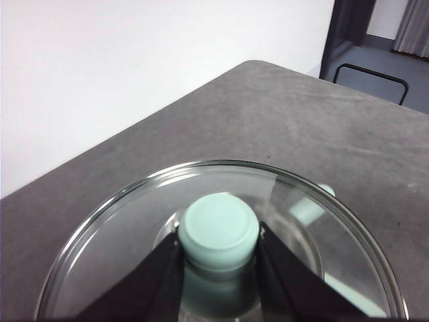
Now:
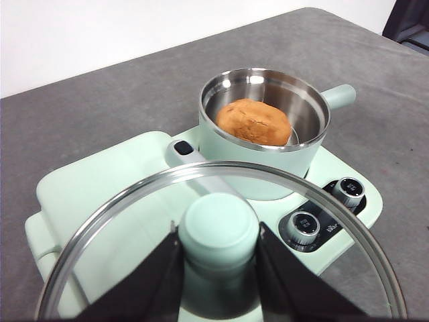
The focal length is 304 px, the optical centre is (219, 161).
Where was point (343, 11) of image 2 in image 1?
[282, 54]
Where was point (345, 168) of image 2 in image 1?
hidden
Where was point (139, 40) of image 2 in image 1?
[68, 142]
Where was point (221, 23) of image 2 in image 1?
[162, 99]
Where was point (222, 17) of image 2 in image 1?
[162, 92]
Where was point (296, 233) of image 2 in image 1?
out of view
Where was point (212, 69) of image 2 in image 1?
[161, 159]
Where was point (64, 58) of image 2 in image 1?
out of view
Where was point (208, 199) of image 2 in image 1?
moved
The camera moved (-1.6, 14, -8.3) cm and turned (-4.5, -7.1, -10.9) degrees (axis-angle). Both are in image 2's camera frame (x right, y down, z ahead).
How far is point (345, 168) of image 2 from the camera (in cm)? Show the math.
Same point in image 1: hidden, so can't triangulate
Estimated depth ≈ 41.5 cm
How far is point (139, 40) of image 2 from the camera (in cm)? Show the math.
Same point in image 1: (68, 142)
Lens distortion: small
With the camera's turn undone = (68, 142) rotated by (4.5, 7.1, 10.9) degrees = (119, 96)
Parallax in y = 96 − 40 = 56 px
Pixels from centre = 96 − 161 = -65 px
Depth = (focal length × move down − pixels from centre × move ahead) / parallax = (304 × 14 − (-65) × (-8.3)) / 56 = (4256 − 539.5) / 56 = 3716.5 / 56 = 66.4 cm
